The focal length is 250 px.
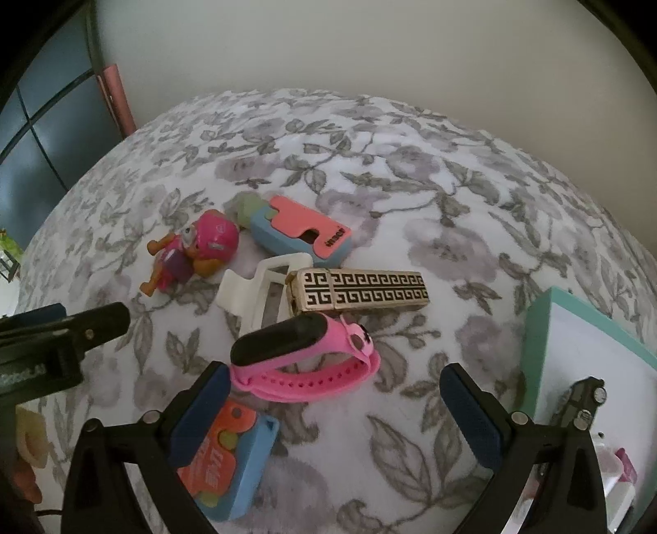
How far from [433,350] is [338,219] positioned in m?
0.116

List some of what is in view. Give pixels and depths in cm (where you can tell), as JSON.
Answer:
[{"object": "coral-and-blue case", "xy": [302, 231], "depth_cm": 15.8}, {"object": "black toy car", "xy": [579, 403]}, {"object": "white clip", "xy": [263, 296], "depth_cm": 13.4}, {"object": "teal-rimmed white tray", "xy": [541, 341], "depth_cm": 10.6}, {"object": "pink watch band", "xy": [304, 353]}, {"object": "gold patterned bar", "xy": [361, 289], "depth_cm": 12.1}]

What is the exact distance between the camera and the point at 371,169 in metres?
0.219

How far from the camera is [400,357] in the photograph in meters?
0.135

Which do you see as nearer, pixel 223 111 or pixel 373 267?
pixel 373 267

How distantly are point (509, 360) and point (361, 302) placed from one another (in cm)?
10.6

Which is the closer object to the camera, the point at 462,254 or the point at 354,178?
the point at 462,254

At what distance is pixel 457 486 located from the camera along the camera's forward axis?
94 millimetres

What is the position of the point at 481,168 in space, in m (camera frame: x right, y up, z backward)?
(0.166, 0.136, -0.226)

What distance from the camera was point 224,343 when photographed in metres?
0.143

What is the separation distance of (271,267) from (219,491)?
12.5 cm

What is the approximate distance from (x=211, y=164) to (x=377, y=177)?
19.2 centimetres

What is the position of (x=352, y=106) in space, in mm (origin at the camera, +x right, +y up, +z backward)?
(30, 286, -318)

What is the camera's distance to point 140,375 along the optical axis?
13.0 centimetres

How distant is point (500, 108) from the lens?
0.846 ft

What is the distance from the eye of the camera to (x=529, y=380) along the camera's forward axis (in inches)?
4.08

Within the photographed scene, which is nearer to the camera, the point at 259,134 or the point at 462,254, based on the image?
the point at 462,254

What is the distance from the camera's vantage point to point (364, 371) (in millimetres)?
116
